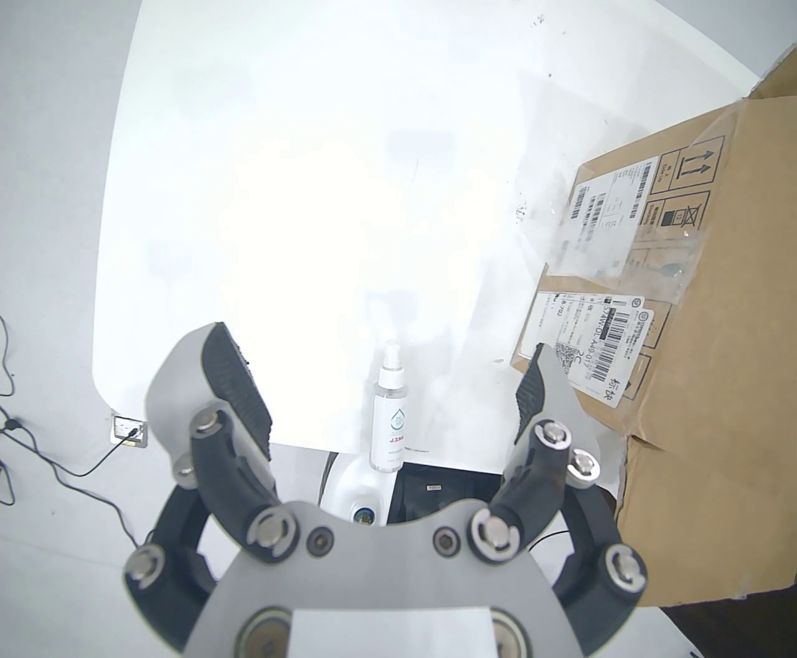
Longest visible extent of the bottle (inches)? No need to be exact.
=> 6 inches
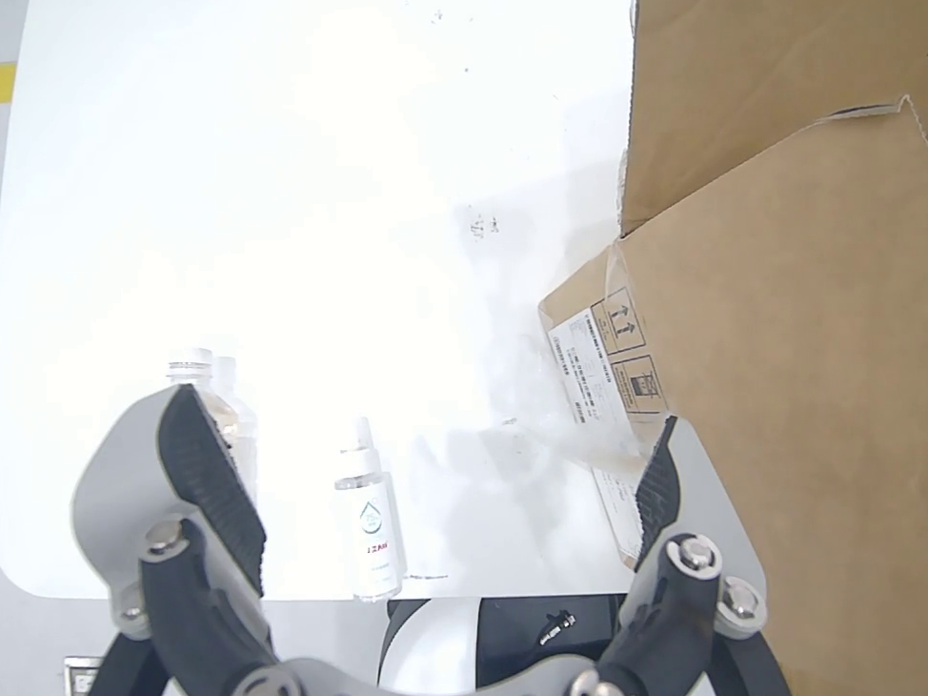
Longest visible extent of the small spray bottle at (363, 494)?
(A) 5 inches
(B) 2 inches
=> A
